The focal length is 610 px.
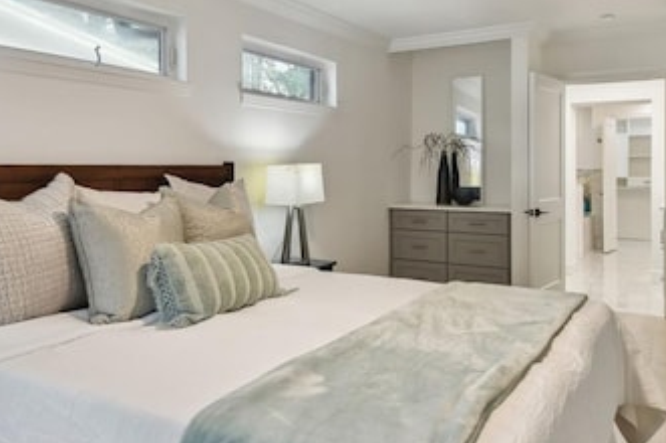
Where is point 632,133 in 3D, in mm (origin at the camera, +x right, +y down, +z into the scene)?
(5000, -1505, 10481)

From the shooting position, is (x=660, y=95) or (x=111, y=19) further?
(x=660, y=95)

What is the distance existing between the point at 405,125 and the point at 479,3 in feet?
5.48

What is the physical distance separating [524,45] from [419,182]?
1.54 metres

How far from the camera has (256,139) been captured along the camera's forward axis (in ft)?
12.6

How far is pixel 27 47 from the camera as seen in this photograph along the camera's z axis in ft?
8.49

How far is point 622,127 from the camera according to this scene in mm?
10524

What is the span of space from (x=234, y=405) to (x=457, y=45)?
4513 millimetres

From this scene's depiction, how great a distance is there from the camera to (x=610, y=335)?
2.32m

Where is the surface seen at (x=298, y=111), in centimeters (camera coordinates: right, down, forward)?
(-25, -78, 425)

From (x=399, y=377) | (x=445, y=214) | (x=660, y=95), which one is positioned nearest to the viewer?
(x=399, y=377)

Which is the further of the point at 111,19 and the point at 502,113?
the point at 502,113

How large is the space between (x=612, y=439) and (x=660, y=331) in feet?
9.09

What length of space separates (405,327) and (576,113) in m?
7.40

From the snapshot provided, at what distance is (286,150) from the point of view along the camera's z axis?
4.16 metres

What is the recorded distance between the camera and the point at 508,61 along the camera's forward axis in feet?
17.3

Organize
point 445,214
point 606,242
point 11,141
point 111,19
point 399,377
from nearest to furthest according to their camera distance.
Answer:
point 399,377, point 11,141, point 111,19, point 445,214, point 606,242

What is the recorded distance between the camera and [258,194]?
3917 millimetres

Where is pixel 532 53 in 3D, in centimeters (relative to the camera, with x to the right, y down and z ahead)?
(160, -137, 492)

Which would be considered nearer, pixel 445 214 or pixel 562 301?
pixel 562 301

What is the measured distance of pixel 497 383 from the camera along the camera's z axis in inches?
60.8

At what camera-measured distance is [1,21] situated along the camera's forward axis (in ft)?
8.15

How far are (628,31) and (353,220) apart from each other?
8.98 ft
